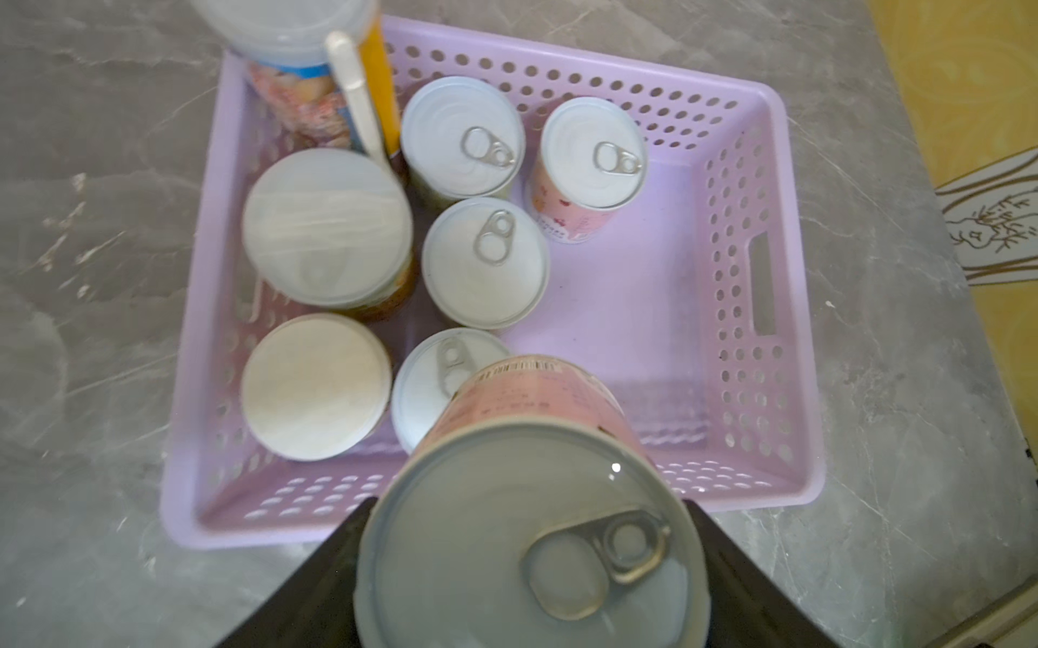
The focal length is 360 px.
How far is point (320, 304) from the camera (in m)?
0.174
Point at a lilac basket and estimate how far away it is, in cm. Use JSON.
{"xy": [672, 306], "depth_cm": 30.2}
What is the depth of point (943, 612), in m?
0.316
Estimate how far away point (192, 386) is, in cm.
15.9
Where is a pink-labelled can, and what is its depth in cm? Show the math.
Position in the image: (592, 158)
Opposite edges: (537, 157), (641, 188)
Span in the image = √((641 − 537)² + (188 − 157)²) = 109 px
True span ≈ 7.3 cm
Distance from the camera = focal length × true span ÷ span in the image = 360 × 7.3 ÷ 109 = 24.1 cm
